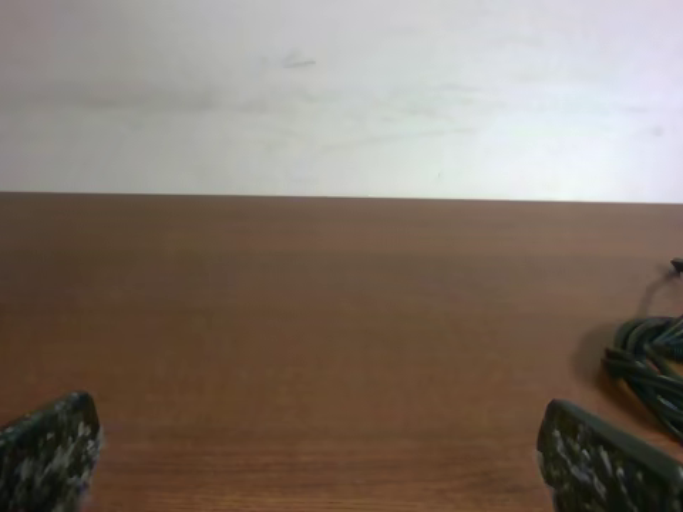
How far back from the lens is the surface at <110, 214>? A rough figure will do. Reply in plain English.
The z-distance from the camera to the surface at <110, 214> is 0.57 meters.

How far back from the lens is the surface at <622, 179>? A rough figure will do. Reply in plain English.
The z-distance from the camera to the surface at <622, 179> is 0.62 meters.

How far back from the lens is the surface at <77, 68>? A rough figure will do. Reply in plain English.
The z-distance from the camera to the surface at <77, 68> is 0.54 meters.

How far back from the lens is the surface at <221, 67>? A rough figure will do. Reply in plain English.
The z-distance from the camera to the surface at <221, 67> is 0.54 meters.

